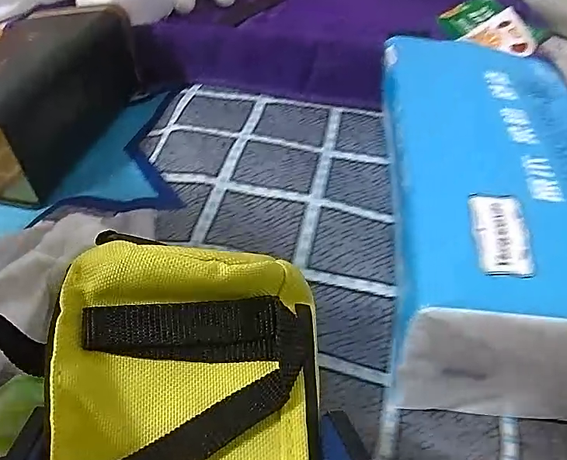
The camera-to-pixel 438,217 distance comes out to 12.8 centimetres.
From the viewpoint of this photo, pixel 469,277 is 11.3 centimetres away.
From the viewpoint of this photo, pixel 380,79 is 24.7 centimetres away.
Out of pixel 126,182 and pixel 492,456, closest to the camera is pixel 492,456.
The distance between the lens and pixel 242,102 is 27.0 centimetres.
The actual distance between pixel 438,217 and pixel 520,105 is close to 7.5 centimetres.
